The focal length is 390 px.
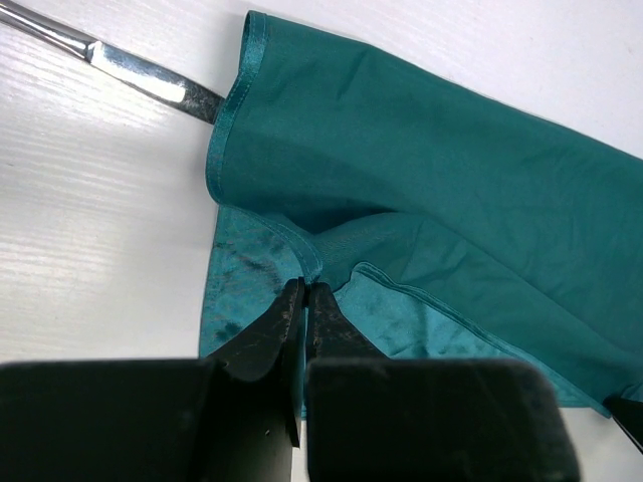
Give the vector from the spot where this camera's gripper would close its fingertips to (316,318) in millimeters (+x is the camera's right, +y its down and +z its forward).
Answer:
(4, 2, -48)

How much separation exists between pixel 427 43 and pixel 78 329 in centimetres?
26.3

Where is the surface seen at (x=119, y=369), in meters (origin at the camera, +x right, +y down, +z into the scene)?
(-0.018, 0.010, 0.033)

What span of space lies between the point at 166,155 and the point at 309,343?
0.530 ft

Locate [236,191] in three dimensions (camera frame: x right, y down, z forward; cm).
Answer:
(-4.9, -3.1, 22.1)

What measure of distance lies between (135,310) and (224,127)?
0.12 meters

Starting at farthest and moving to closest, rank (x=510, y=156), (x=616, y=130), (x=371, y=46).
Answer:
1. (x=616, y=130)
2. (x=510, y=156)
3. (x=371, y=46)

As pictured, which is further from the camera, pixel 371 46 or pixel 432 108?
pixel 432 108

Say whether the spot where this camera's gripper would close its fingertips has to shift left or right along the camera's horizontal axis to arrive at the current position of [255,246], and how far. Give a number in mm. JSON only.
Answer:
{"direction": "left", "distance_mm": 35}

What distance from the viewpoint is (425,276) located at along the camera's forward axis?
0.28 meters

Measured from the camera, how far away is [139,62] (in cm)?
19.2

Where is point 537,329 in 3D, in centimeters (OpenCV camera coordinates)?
(18.0, 7.1, 33.1)

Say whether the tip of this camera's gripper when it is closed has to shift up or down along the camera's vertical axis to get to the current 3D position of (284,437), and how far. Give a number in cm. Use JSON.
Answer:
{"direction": "down", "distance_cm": 1.9}

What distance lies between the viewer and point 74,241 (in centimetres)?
20.4

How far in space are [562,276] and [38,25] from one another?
0.39m

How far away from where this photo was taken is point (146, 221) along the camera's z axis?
0.21m

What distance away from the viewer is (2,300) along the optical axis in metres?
0.20

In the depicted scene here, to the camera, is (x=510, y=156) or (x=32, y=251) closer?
(x=32, y=251)

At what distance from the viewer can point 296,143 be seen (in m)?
0.22

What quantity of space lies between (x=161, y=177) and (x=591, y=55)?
30.7 cm

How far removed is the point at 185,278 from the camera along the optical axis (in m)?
0.23

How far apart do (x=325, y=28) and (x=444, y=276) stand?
18.0 centimetres

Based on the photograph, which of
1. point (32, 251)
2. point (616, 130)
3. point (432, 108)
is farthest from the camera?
point (616, 130)

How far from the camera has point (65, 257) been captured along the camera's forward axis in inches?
8.06

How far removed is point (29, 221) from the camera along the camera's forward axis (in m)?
0.20

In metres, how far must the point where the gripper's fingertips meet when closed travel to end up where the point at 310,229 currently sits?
0.10

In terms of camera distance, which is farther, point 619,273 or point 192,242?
point 619,273
